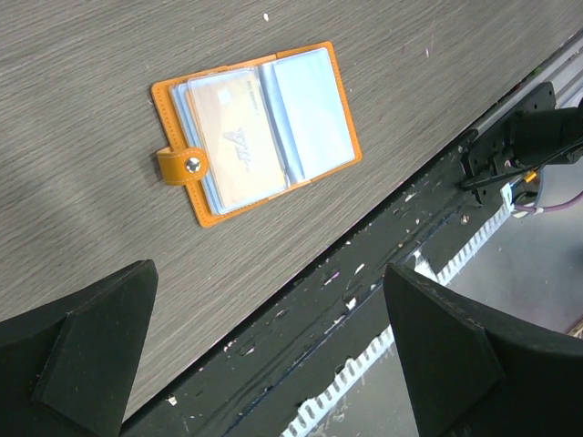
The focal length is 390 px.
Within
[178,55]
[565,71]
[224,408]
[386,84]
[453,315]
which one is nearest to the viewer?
[453,315]

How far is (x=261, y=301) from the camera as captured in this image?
319 mm

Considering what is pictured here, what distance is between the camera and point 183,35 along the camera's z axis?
0.871 feet

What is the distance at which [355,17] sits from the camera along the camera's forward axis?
346 millimetres

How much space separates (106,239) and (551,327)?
0.63m

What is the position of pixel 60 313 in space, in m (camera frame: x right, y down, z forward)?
(-0.053, 0.022, 0.088)

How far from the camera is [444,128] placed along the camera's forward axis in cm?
42.6

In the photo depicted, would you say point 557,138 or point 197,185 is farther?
point 557,138

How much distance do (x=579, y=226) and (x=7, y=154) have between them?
73.1cm

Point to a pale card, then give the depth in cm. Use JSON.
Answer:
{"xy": [235, 146], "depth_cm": 28.2}

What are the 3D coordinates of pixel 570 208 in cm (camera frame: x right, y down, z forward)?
(41.6, -1.6, 59.9)

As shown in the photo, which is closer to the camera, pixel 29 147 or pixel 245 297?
pixel 29 147

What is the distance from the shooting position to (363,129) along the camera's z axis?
1.193ft

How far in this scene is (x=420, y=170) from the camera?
423 mm

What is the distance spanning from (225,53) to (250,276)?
169 mm

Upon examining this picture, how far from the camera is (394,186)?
0.39m

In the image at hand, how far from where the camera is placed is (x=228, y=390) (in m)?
0.31
